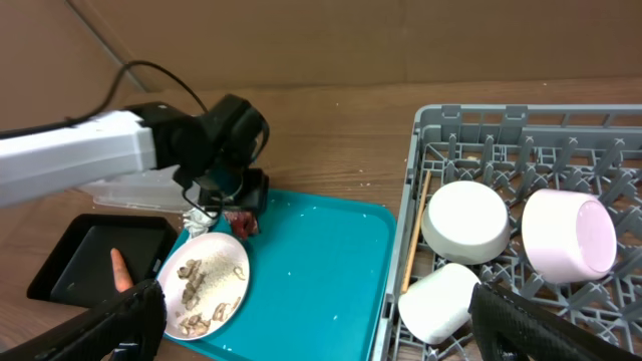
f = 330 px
How far away does the spot at (186,30) sit from the point where this was shot? Give it in cm. Tell me briefly.
The depth is 81 centimetres.

So how far away from us is the spot at (396,34) in this picture? Give it in cm. Tell me briefly.
The spot at (396,34) sits about 66 centimetres away.

Which is further into the scene, the spot at (223,36) or the spot at (20,165)? Tell me briefly.
The spot at (223,36) lies farther out.

What is the distance between the camera and the spot at (558,66)? Give it in cm. Tell me briefly.
Maybe 62 centimetres.

Give me the depth of the spot at (396,171). Give it in cm. Tell me briefly.
Around 61 centimetres.

camera to the spot at (141,83) distance pls
Give it in cm. Tell me briefly.
Approximately 106 centimetres.

What's the spatial distance between the spot at (141,83) and the spot at (223,36)? Give it in cm. Tell me briefly.
The distance is about 44 centimetres.

